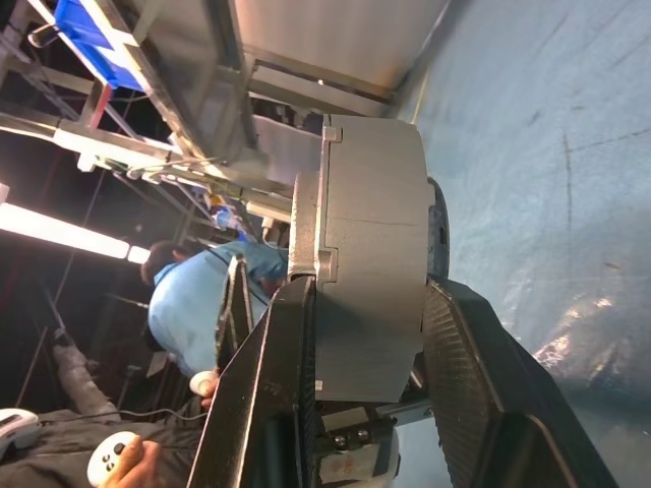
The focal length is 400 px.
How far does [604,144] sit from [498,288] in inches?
3.74

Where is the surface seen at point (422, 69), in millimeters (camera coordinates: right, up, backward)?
(197, 342, -785)

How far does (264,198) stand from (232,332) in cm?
93.6

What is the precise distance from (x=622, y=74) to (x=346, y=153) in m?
0.170

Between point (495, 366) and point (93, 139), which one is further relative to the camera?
point (93, 139)

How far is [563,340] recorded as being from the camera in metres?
0.172

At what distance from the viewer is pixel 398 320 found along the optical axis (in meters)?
0.094

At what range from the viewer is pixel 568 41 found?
250 mm

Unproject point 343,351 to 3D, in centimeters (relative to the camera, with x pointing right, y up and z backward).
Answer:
(0.5, -2.6, -9.8)

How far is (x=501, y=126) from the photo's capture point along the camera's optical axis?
31.2cm

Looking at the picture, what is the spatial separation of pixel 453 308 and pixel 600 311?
11.8 cm

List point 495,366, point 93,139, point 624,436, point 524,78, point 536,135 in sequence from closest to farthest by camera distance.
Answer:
point 495,366 < point 624,436 < point 536,135 < point 524,78 < point 93,139

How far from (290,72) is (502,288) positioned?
93.2cm

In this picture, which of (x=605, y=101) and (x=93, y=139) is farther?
(x=93, y=139)

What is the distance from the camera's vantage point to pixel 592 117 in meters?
0.200

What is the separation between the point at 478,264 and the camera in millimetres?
278

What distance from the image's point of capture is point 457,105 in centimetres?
46.0

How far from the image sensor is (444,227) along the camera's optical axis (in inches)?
4.15

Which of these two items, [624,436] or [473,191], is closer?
[624,436]

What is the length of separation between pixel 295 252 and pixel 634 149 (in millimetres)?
156

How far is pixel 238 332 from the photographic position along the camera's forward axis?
0.167 metres

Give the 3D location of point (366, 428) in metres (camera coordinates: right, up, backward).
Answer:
(0.018, -0.075, -0.162)

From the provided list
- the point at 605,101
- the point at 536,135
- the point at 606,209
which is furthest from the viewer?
the point at 536,135
